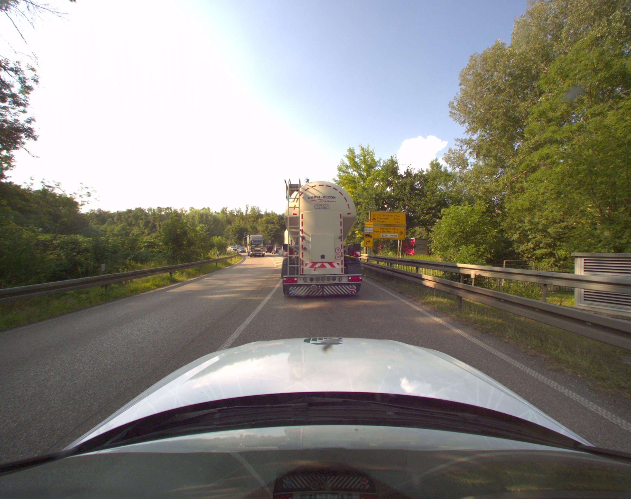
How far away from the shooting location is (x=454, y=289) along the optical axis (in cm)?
567

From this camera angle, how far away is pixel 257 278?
12167 millimetres

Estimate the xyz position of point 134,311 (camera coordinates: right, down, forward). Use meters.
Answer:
(-4.73, 1.60, 6.01)

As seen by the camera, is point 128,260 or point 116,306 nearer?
point 116,306

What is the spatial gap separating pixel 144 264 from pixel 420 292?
54.2 feet

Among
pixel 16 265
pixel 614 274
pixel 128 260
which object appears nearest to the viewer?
pixel 614 274

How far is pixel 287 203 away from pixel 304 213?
0.76 m

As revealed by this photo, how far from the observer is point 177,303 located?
6753 millimetres

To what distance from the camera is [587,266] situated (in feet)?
21.5

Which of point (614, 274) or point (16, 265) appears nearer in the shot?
point (614, 274)

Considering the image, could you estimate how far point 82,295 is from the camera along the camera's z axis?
23.8 feet

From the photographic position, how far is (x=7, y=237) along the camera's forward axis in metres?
11.2

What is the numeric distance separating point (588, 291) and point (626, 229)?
3.28m

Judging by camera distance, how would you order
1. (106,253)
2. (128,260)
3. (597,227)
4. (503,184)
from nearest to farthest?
(597,227), (128,260), (106,253), (503,184)

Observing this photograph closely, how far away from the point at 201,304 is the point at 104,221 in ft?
61.9

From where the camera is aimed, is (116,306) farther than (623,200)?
No

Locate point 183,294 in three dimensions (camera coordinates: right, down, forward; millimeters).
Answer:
(-4717, 1597, 8189)

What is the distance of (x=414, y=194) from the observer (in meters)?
24.7

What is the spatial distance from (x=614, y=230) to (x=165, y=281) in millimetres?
17335

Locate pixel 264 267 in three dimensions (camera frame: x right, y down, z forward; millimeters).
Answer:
(-4685, 1597, 19949)

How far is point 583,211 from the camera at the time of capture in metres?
9.80

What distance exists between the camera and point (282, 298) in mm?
7325

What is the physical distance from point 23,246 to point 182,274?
7.16m
